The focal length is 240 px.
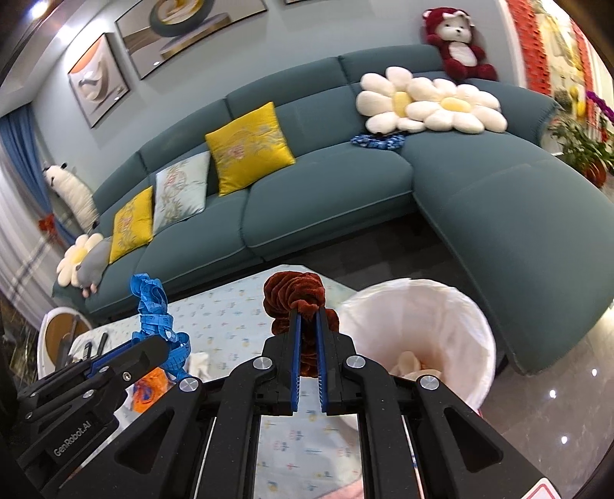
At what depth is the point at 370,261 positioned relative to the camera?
1.053 meters

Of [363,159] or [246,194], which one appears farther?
[246,194]

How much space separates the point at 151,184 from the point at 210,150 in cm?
53.1

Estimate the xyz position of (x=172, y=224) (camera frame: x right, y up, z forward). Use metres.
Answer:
(-0.730, 0.182, 1.121)

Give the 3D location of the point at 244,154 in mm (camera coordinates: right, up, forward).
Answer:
(-315, 508, 1065)

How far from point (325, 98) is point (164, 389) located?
1434mm

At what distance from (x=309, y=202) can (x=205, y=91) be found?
1108 millimetres

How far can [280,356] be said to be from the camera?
0.276 feet

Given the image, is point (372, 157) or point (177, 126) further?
point (177, 126)

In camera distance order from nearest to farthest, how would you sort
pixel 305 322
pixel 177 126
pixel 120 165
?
pixel 305 322 < pixel 177 126 < pixel 120 165

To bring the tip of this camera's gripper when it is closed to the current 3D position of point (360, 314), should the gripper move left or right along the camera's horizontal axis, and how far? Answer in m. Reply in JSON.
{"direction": "right", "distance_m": 0.087}

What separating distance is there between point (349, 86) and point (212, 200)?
100.8 cm

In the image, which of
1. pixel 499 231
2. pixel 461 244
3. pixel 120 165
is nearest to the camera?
pixel 499 231

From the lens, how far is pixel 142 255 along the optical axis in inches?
42.81

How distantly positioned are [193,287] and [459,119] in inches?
56.89

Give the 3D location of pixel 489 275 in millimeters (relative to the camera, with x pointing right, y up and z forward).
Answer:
(411, -38, 428)

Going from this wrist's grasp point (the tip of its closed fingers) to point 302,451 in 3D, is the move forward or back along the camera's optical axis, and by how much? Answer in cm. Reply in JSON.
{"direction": "forward", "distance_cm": 12.2}

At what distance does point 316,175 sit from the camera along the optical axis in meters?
0.909

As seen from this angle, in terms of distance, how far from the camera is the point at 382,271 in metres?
0.994

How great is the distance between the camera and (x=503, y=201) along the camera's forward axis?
0.460 m

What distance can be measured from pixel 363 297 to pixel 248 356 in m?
0.233

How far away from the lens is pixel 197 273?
0.953 meters

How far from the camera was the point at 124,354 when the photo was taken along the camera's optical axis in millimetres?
94

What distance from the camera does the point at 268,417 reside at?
0.305 meters

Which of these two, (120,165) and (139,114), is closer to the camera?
(139,114)

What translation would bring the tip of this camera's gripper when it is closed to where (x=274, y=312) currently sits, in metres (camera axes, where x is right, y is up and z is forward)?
(-0.021, 0.005, 0.004)

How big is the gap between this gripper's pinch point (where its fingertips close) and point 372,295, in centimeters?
27.1
